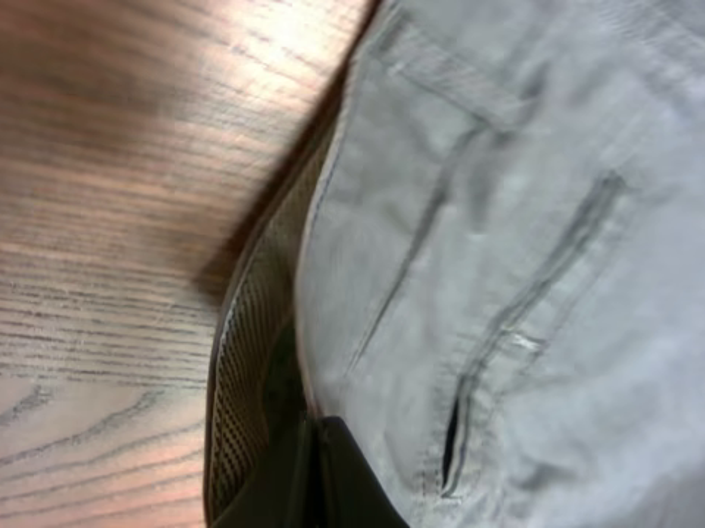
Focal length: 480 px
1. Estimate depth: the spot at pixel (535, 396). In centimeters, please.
20.9
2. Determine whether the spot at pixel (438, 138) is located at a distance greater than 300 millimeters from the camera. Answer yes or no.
no
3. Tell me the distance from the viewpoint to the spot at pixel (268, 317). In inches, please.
5.3
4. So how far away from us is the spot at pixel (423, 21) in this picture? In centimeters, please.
13.3
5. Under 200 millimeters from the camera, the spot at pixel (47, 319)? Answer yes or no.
yes
